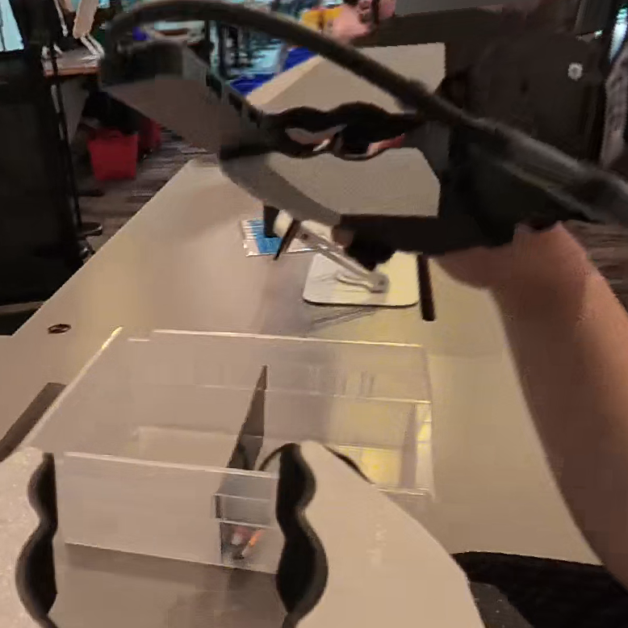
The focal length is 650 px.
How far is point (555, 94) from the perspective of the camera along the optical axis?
1.052 ft

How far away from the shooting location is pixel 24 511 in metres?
0.09

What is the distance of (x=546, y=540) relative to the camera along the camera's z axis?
52.4 cm

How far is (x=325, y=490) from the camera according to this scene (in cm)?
11.0

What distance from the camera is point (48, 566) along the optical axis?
3.55 inches

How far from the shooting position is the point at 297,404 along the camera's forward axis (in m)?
0.63

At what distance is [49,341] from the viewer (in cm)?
83.1

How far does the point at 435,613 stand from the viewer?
0.08 m

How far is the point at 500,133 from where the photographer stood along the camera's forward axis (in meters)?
0.29
